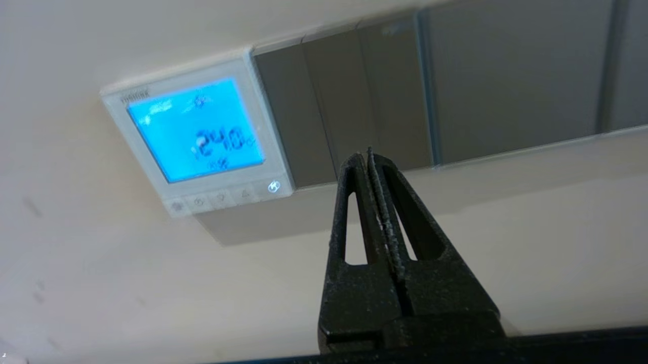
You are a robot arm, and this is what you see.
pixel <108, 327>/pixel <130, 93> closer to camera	pixel <130, 93>
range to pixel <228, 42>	6.7 in
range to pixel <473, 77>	6.4 in
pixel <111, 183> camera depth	8.6 in
